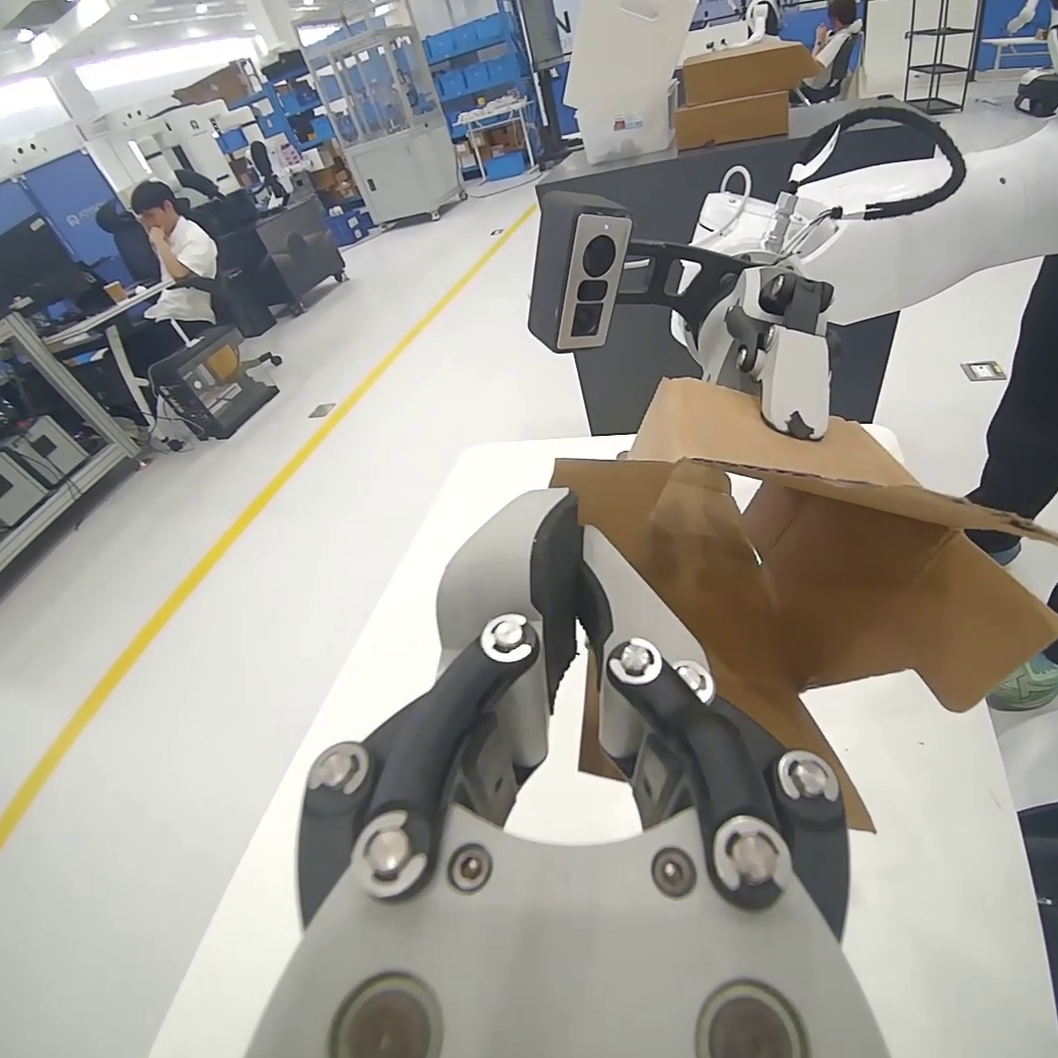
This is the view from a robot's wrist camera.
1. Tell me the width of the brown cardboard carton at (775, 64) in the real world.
It measures about 3.2 inches.
